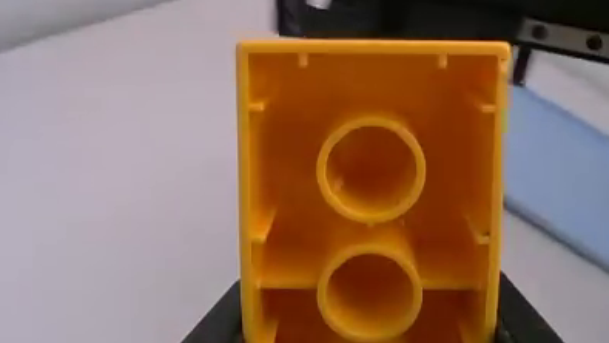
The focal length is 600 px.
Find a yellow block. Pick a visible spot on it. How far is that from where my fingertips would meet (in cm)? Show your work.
Where the fingertips would meet: pixel (369, 308), depth: about 9.5 cm
Yellow block: pixel (372, 195), depth: about 8.0 cm
Forward = object depth - fingertip depth = 8.0 - 9.5 = -1.5 cm
Right of the fingertips: about 0.0 cm
Down from the fingertips: about -2.0 cm
Straight-line distance = sqrt(forward^2 + right^2 + down^2) = sqrt((-1.5)^2 + 0.0^2 + (-2.0)^2) = 2.5 cm
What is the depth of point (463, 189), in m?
0.082
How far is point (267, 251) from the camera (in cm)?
8.5
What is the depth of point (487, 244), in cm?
7.7
